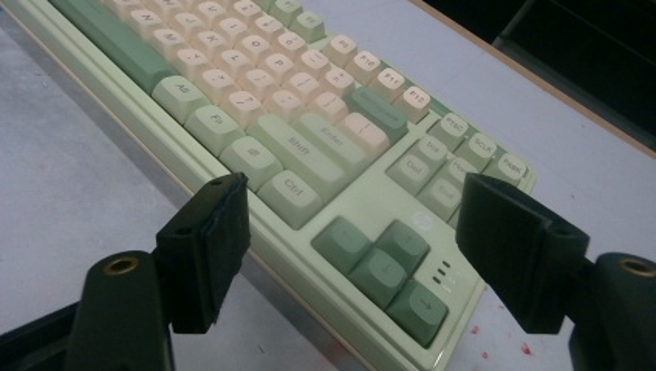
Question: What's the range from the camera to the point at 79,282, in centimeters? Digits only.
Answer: 11.8

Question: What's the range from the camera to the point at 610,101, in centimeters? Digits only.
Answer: 130.5

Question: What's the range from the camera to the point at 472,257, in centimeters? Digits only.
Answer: 9.1

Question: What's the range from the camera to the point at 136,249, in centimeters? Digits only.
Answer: 13.1

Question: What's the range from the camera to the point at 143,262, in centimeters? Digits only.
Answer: 6.5

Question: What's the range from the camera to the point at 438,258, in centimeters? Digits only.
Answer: 14.5

